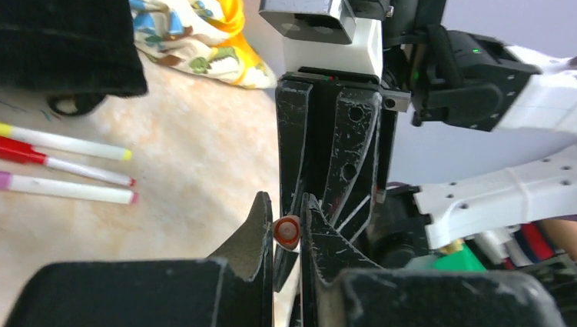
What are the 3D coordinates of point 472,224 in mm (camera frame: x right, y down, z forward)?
(209, 69, 375)

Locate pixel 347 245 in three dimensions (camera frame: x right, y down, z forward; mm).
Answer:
(16, 22, 88)

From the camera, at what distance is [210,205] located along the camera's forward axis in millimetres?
373

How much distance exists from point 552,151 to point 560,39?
0.188m

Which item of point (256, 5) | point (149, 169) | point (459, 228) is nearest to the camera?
point (149, 169)

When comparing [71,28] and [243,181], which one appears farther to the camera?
[243,181]

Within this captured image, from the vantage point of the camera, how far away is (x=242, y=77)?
21.20 inches

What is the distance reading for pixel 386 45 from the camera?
0.233 m

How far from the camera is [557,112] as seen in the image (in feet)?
0.898

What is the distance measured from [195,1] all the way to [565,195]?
0.487m

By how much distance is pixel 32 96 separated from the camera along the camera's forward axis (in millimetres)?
281

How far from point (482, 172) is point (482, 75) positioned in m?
0.516

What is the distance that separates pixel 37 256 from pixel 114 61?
0.493 ft

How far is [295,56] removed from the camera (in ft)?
0.662

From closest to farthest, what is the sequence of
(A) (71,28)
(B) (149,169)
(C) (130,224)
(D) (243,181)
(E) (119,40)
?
(A) (71,28) < (E) (119,40) < (C) (130,224) < (B) (149,169) < (D) (243,181)

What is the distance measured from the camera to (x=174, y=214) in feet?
1.081

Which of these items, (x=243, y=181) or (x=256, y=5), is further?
(x=256, y=5)

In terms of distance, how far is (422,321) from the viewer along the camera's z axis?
3.4 cm

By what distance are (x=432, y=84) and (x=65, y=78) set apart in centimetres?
26.2

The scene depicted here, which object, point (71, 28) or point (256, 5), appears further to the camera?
point (256, 5)

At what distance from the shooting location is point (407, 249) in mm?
380

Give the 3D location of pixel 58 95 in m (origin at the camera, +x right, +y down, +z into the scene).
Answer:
(-0.201, -0.059, 0.287)

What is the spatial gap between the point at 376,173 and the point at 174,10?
0.317 meters
